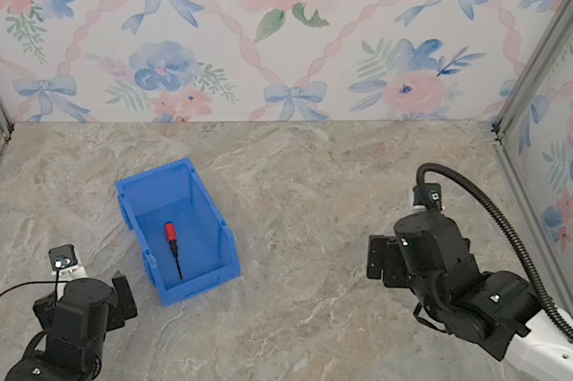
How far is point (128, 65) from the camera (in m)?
1.13
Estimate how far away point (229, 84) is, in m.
1.18
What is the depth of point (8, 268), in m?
1.00
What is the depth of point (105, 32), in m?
1.07
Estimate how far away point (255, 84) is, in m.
1.18
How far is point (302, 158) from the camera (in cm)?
116.8
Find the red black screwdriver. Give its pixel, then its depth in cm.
(171, 232), 102.3 cm
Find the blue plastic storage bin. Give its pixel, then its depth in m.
(175, 192), 1.051 m
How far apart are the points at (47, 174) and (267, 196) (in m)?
0.48
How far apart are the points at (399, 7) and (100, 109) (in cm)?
69.0
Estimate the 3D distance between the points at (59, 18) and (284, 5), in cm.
44.8
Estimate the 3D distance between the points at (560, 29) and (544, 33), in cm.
4.0
